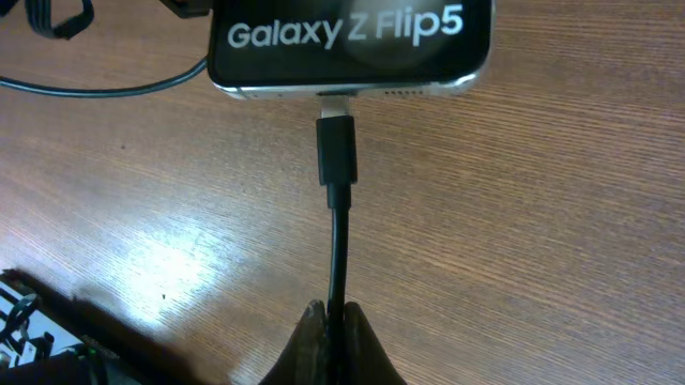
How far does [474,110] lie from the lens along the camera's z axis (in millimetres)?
212

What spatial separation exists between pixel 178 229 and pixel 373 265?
17.5 centimetres

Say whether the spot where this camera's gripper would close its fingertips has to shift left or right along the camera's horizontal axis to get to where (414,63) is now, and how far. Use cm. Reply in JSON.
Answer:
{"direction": "right", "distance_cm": 1.7}

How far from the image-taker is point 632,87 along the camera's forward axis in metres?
0.182

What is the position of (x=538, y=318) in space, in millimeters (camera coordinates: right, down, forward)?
(108, 69, 187)

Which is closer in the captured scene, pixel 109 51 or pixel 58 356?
pixel 58 356

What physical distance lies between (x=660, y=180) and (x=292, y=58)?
197 millimetres

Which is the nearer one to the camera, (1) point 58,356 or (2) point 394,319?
(2) point 394,319

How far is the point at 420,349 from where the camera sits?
0.686 ft

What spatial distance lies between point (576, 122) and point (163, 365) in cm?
34.6

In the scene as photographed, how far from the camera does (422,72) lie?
7.7cm

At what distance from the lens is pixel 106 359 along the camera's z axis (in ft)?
0.885

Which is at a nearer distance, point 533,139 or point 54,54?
point 533,139

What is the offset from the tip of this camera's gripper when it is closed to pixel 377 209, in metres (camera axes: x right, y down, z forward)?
(0.025, -0.023, 0.135)

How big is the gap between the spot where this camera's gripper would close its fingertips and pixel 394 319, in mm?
135

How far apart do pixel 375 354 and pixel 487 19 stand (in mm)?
72

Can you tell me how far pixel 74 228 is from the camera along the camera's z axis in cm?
35.0

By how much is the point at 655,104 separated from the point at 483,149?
85mm

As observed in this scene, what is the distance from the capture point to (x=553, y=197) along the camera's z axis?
19.1 cm

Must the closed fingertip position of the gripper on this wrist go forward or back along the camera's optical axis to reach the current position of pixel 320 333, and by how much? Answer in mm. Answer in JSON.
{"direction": "back", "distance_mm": 22}

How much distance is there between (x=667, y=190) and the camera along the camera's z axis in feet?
0.565

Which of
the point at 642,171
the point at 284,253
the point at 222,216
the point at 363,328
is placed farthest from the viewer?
the point at 222,216

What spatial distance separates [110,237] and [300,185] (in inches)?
8.21

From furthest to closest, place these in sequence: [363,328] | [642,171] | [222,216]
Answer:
[222,216] → [642,171] → [363,328]

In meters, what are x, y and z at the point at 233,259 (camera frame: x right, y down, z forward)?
(-0.082, 0.053, 0.270)

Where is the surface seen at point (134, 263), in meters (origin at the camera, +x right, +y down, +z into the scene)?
(-0.185, 0.065, 0.312)

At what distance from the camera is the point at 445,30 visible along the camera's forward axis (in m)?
0.076
